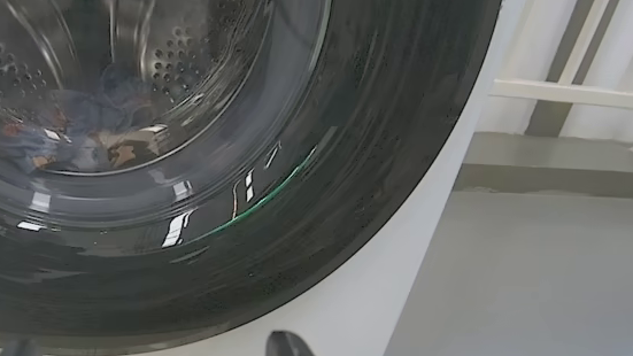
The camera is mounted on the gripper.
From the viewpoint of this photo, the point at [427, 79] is 14.8 in away.
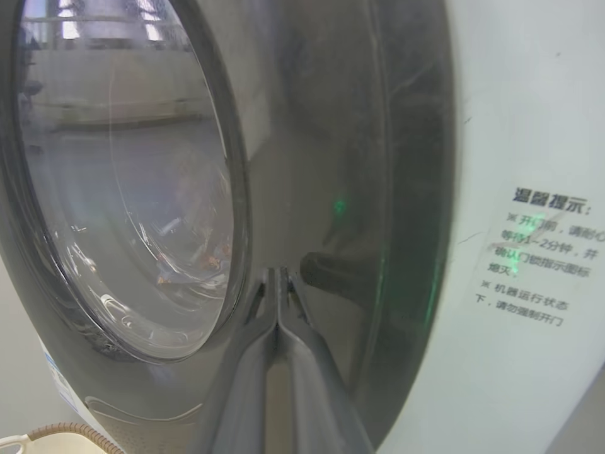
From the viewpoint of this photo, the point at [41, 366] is 22.5 in away.
